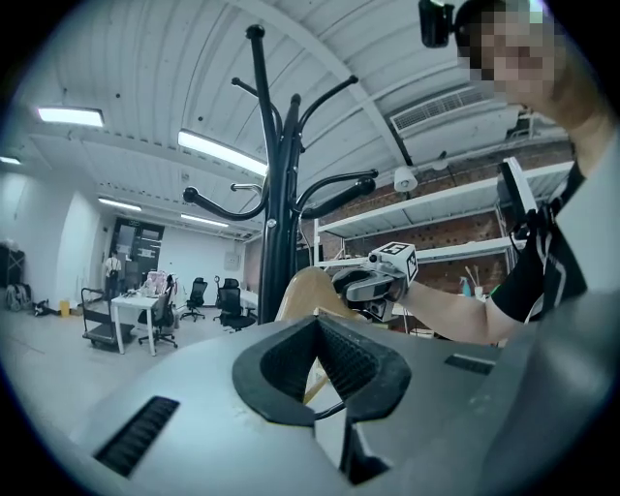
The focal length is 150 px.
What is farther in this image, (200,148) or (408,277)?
(200,148)

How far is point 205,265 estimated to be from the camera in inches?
170.52

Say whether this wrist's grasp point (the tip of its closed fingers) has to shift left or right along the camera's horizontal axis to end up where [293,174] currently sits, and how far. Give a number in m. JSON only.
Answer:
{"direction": "left", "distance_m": 0.040}

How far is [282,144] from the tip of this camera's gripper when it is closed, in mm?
267

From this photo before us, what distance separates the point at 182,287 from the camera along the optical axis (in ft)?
6.548

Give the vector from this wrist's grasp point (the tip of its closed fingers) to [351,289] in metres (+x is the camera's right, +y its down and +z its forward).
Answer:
(0.050, 0.012, 0.108)

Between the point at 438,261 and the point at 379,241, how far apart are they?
77.6 centimetres

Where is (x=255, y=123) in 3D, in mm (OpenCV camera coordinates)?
(-679, -1440, 1343)

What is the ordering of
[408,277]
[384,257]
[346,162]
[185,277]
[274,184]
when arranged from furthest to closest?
[185,277]
[346,162]
[384,257]
[408,277]
[274,184]

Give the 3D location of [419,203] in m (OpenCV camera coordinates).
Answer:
(0.915, -0.370, 1.075)

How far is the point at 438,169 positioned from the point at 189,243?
615.7 cm

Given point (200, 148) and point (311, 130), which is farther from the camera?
point (311, 130)

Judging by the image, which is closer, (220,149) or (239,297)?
(220,149)

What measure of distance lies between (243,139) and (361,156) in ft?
5.371

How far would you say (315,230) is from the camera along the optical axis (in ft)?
6.094

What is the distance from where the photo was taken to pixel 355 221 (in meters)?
1.525

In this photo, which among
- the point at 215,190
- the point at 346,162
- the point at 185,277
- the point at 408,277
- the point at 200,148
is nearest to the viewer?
the point at 408,277

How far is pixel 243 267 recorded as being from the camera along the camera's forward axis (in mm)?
5191

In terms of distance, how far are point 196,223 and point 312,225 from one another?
380.3 cm

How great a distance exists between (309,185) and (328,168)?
57.3 centimetres

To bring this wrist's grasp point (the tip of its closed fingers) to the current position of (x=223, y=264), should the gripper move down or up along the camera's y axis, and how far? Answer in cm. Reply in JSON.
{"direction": "down", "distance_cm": 59.5}

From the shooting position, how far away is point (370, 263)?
315mm

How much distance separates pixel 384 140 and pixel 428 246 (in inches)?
56.23

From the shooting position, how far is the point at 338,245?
237.0 cm

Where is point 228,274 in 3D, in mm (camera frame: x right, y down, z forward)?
(-3071, 1003, 4794)

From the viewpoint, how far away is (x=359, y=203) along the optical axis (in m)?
2.244

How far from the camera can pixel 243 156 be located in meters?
1.397
